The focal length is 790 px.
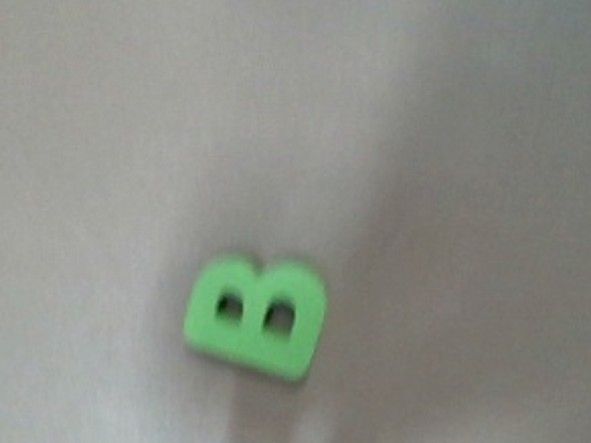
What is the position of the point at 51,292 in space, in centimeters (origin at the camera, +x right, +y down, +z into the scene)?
(-6.1, 1.8, 19.4)

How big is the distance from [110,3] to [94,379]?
0.091 meters

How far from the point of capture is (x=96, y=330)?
0.193 m

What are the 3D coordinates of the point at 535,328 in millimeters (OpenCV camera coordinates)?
(56, 25, 183)

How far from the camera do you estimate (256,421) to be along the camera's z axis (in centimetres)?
19.1

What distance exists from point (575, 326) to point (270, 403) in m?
0.075

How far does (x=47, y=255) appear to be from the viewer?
193mm

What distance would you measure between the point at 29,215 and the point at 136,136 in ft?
0.111

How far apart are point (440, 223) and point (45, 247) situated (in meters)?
0.096

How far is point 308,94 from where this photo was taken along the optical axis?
185 millimetres

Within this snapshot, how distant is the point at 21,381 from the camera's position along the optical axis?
7.72 inches

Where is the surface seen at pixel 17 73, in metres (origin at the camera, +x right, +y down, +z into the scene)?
(-0.067, -0.035, 0.191)

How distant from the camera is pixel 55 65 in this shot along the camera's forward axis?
0.624 feet

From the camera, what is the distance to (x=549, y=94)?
179 millimetres

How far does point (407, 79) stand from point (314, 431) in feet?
0.284

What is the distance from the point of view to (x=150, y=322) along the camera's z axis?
19.2cm

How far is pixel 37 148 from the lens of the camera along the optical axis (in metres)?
0.192
